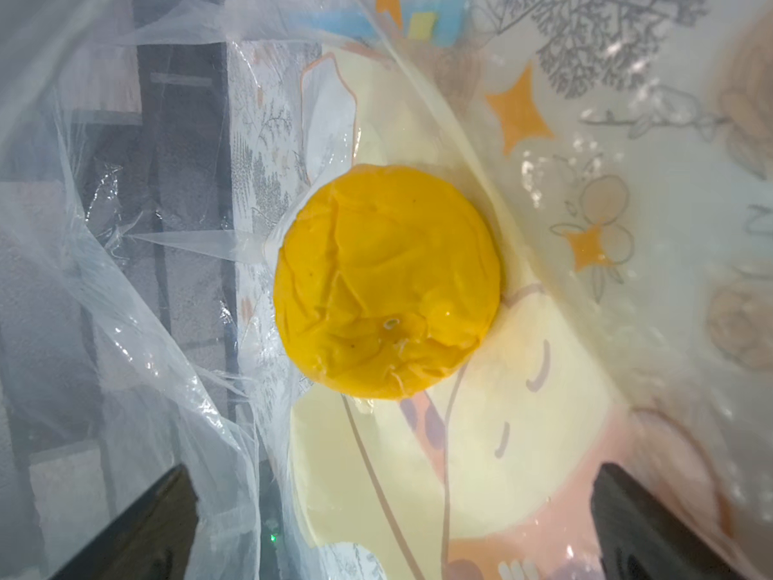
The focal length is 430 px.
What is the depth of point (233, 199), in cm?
56.6
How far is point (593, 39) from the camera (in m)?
0.104
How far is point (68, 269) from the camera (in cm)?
54.6
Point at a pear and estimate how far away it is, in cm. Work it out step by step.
Location: (389, 281)
Edges: (283, 245), (493, 323)
Span in the image = √((493 - 283)² + (323 - 245)²) = 224 px
Actual span ≈ 6.5 cm
Distance = focal length × actual span / span in the image = 430 × 6.5 / 224 = 12.5 cm
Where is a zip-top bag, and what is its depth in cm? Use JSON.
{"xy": [31, 201], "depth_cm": 51.1}
